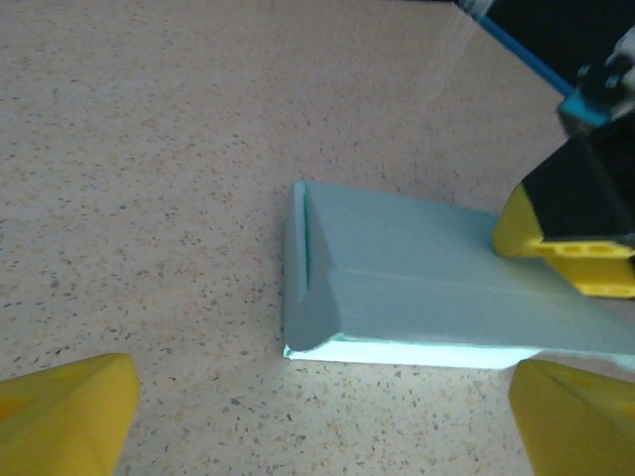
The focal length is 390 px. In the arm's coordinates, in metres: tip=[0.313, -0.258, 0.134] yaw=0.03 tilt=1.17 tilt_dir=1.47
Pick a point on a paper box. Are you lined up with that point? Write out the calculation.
Paper box: at (427, 288)
Where the gripper would land if lowered straight down: (250, 460)
Error right in the picture ≈ 0.061 m
Error up in the picture ≈ 0.060 m
Picture right, in the arm's axes = (cos(yaw), sin(yaw)) = (cos(0.03), sin(0.03)) = (1.000, 0.030)
Picture up, in the arm's axes = (-sin(yaw), cos(yaw)) = (-0.030, 1.000)
Move = error right × picture right + error up × picture up = 0.061 × (1.000, 0.030) + 0.060 × (-0.030, 1.000) = (0.059, 0.062) m
Goal = tip + move = (0.313, -0.258) + (0.059, 0.062) = (0.372, -0.196) m
Distance to move = √(0.059² + 0.062²) = 0.086 m
Lined up (within 0.02 m)? 0.086 ≥ 0.02, so no
